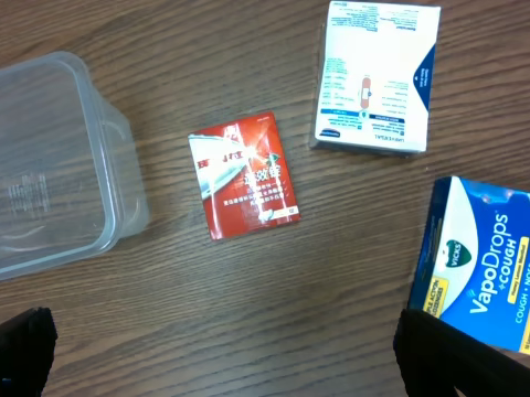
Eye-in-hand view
Which border of the frame, right or left, lies nearest the white box at 381,34?

right

Suppose the white box at 381,34 gets flicked horizontally so it leaves the picture as soon as possible. Does it go right or left?

right

